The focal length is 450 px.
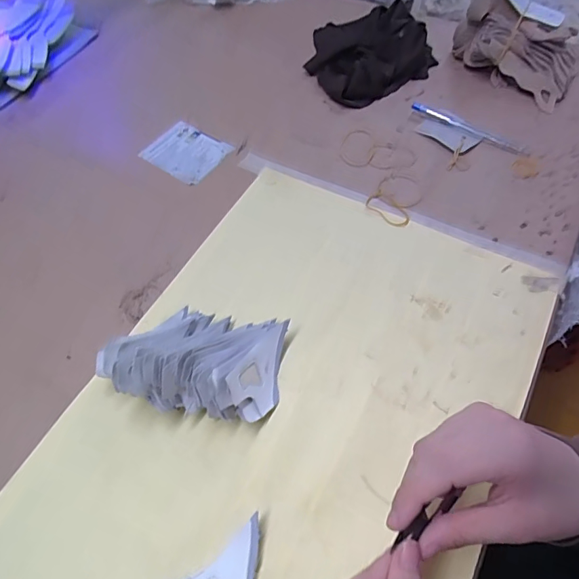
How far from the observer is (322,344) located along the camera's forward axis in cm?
37.7

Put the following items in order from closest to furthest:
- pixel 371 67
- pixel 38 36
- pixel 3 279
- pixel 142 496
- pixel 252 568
pixel 252 568 → pixel 142 496 → pixel 3 279 → pixel 371 67 → pixel 38 36

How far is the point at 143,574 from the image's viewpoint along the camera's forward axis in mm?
302

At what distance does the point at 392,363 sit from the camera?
1.207 feet

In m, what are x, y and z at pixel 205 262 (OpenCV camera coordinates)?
(-0.078, -0.025, 0.411)

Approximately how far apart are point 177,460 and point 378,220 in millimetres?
284

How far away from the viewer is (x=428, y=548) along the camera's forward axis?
9.64 inches

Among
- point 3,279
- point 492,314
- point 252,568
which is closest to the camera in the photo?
point 252,568

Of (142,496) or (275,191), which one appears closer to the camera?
(142,496)

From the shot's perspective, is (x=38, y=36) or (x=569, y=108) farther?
(x=38, y=36)

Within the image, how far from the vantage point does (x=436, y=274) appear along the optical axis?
407 mm

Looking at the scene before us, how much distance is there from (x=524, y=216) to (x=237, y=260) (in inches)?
11.12

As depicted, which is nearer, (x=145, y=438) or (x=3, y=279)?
(x=145, y=438)

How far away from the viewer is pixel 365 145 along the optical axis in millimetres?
503

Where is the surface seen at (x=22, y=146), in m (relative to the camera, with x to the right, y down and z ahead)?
(-0.325, -0.175, 0.544)

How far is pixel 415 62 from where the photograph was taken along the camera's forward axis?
55.8 cm

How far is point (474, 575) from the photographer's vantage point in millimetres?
291

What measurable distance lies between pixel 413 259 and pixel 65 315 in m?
0.323

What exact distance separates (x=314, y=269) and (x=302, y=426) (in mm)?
142

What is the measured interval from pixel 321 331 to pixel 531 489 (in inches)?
7.51

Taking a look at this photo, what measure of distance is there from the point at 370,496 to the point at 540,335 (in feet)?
0.640

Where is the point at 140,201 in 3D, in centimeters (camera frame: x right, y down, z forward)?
(-15.9, -9.3, 47.6)

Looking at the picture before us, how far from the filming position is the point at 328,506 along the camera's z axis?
0.318 metres
